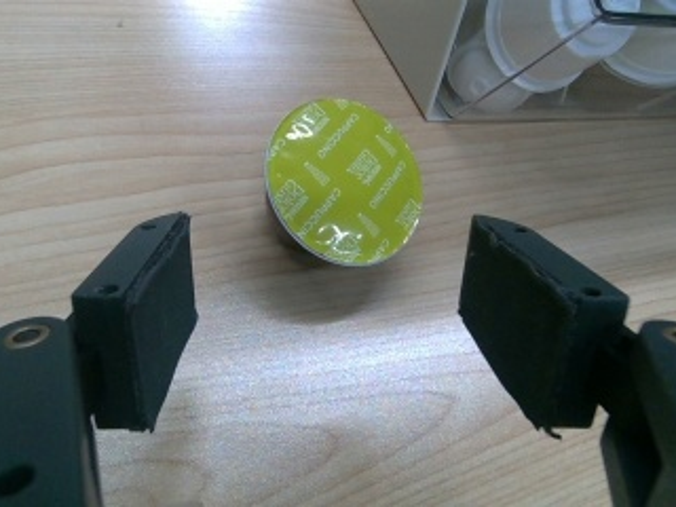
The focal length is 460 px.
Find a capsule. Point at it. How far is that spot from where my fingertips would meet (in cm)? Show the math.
Where the fingertips would meet: pixel (320, 233), depth ≈ 10.8 cm
Capsule: pixel (343, 182), depth ≈ 13.8 cm
Ahead = object depth - fingertip depth = 13.8 - 10.8 = 3.0 cm
Right of the fingertips ≈ 0.8 cm
Down from the fingertips ≈ -1.7 cm
Distance = sqrt(ahead^2 + right^2 + down^2) = sqrt(3.0^2 + 0.8^2 + (-1.7)^2) = 3.5 cm
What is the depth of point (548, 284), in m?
0.077
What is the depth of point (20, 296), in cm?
13.6
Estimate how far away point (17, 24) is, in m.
0.209
